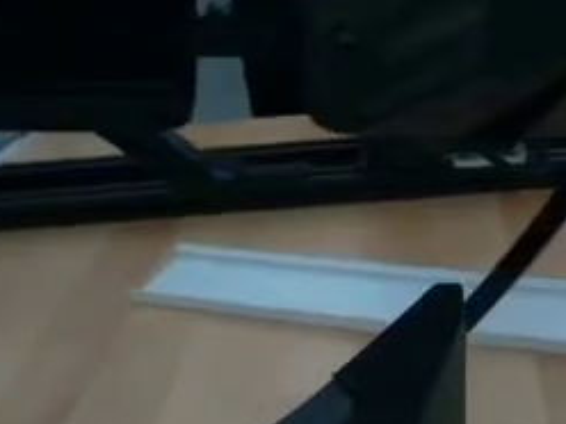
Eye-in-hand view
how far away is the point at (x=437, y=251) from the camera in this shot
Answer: Depth: 43.9 cm.
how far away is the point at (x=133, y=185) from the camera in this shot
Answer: Depth: 54.7 cm.
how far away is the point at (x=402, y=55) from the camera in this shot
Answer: Depth: 12.5 cm.
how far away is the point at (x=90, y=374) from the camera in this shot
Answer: Depth: 39.7 cm.
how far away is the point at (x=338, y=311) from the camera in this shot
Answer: Depth: 40.2 cm.
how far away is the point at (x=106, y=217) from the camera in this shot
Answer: Depth: 54.0 cm.
